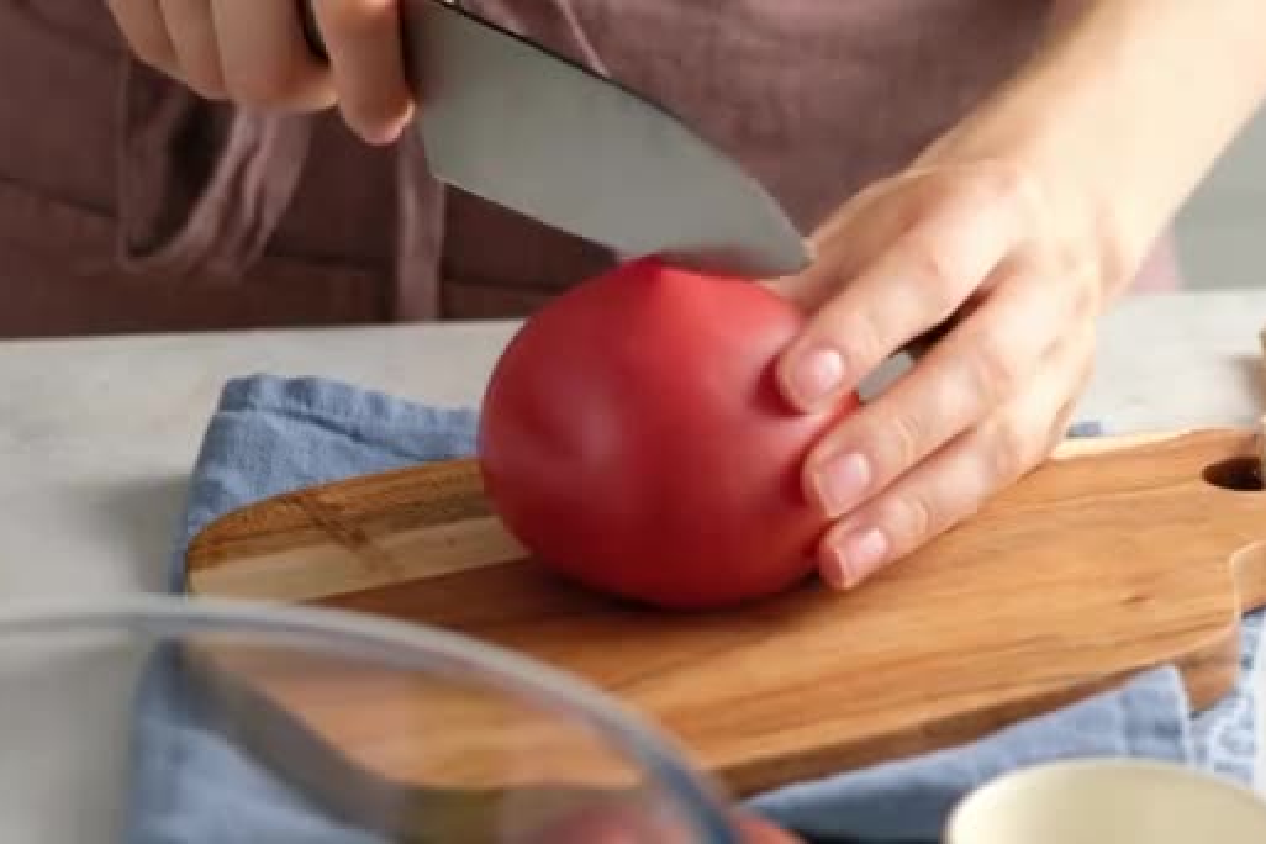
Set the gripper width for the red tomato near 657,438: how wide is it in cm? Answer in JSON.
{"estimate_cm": 9.2}
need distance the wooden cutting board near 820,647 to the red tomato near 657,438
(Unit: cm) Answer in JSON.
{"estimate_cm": 6.7}
